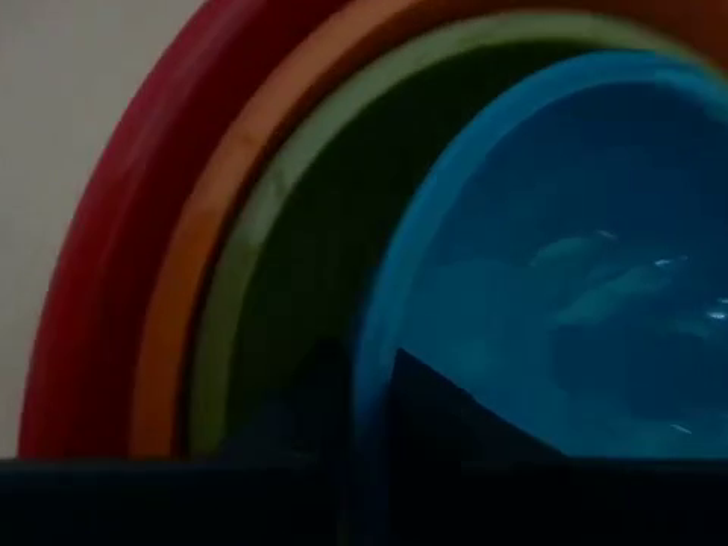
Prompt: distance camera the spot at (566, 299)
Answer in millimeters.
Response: roughly 143 millimetres

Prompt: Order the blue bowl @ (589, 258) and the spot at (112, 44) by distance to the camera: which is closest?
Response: the blue bowl @ (589, 258)

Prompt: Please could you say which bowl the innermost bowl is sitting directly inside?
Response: The green bowl

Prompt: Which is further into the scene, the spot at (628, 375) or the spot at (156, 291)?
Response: the spot at (628, 375)

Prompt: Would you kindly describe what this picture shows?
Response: A dim close-up shows a stack of nested bowls in red, orange, green and blue on a pale surface, with dark shapes along the bottom edge.

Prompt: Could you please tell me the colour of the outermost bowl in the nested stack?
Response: Red

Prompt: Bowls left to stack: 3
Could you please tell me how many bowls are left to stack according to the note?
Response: There are 3 bowls left to stack.

